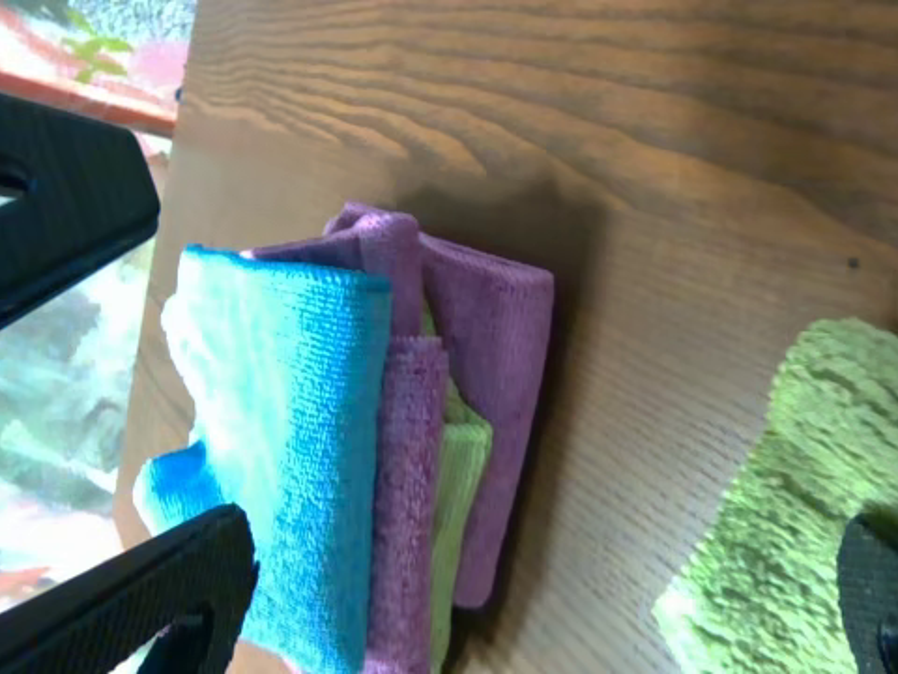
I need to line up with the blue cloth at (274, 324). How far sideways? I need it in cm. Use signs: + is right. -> -7.8
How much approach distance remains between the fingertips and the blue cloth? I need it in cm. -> 8.9
